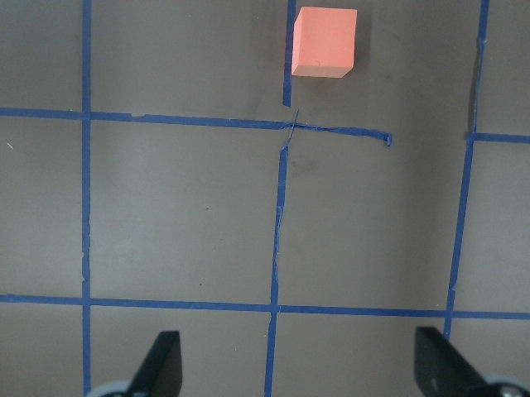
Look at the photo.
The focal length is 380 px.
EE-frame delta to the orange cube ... 48 mm to the right, then 211 mm up, then 274 mm forward
